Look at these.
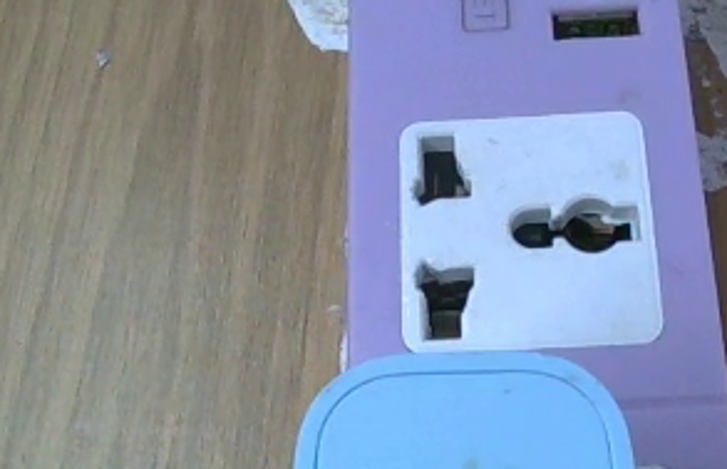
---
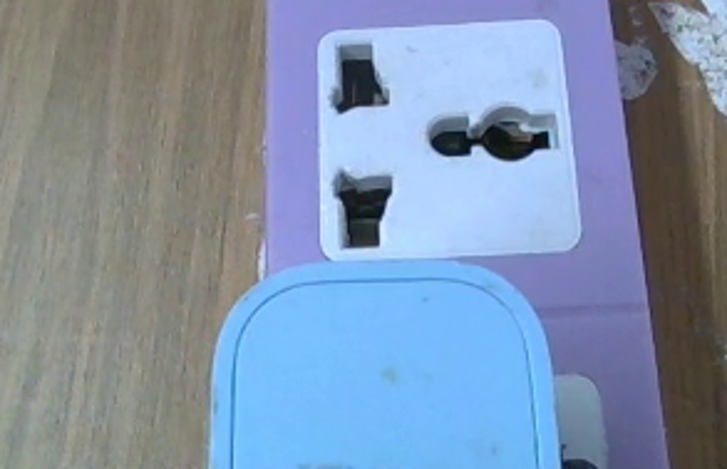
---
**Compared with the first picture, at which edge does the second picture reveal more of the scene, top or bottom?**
bottom

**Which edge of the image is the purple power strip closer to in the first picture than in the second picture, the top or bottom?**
bottom

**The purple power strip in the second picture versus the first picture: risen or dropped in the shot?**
risen

